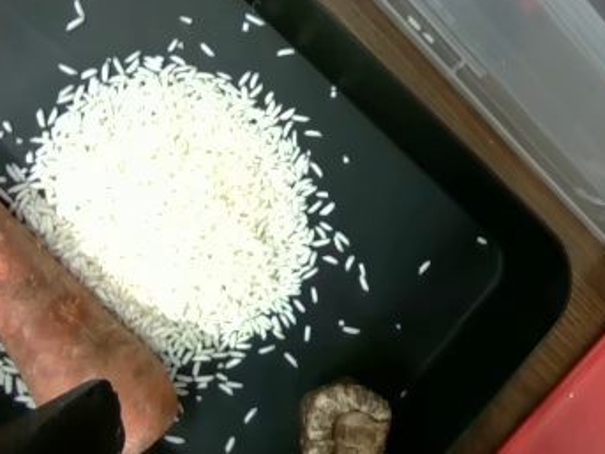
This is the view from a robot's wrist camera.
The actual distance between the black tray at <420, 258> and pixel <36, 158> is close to 147 mm.
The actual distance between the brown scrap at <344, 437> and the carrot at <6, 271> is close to 129 mm.
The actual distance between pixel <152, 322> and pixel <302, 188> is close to 76 mm.
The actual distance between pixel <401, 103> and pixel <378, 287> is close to 77 mm.
